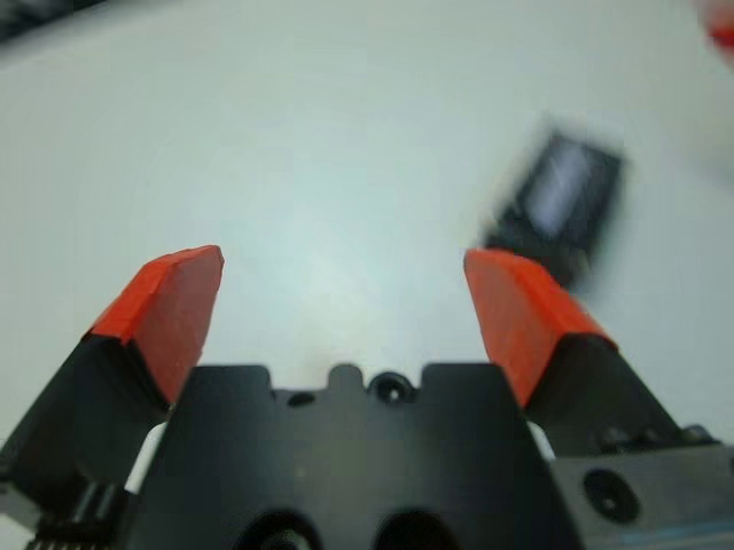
- Taking the point at (552, 425) as the closer one, how much farther is the point at (289, 45)? (in cm)
- 28.1 cm.
- If I drew a straight line from the point at (552, 425) to the point at (63, 180), how long would it be? (in cm)
- 31.9 cm.
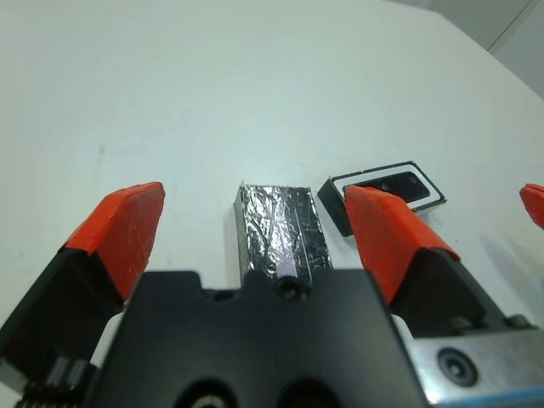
- Taking the point at (72, 308) as the closer one, how much farther is the point at (246, 64)? (in cm)
- 24.5 cm.
- If I drew a straight line from the point at (269, 152) to the point at (194, 75), how long would it be? (in cm)
- 12.7 cm.
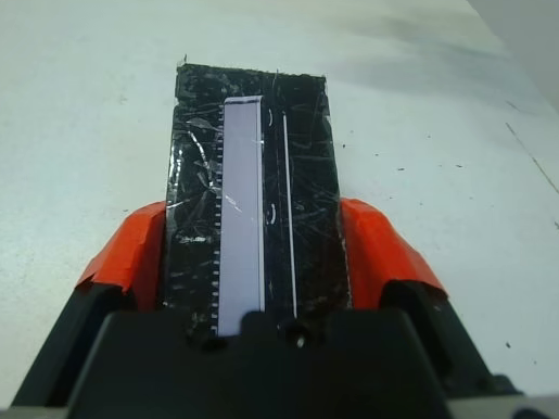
- Taking the point at (363, 85) as the closer one, how much farther is the point at (465, 45)? (in cm)
- 7.0 cm.
- If I drew a straight line from the point at (363, 85) to the point at (358, 60), how long would it be? (in cm)
- 2.7 cm.
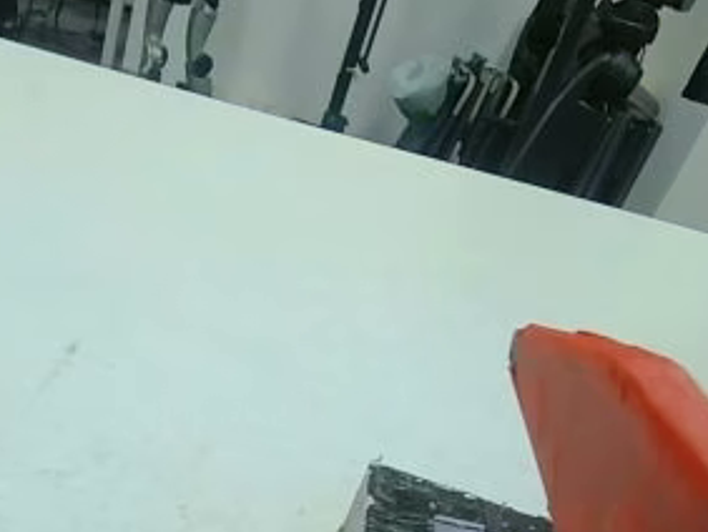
- Taking the point at (387, 340) as the closer one, how much farther is the point at (272, 38)? (in cm)
- 261.0 cm.
- If I drew a straight line from the point at (272, 38) to the point at (387, 340), how long would it be? (in cm)
- 276.5 cm.
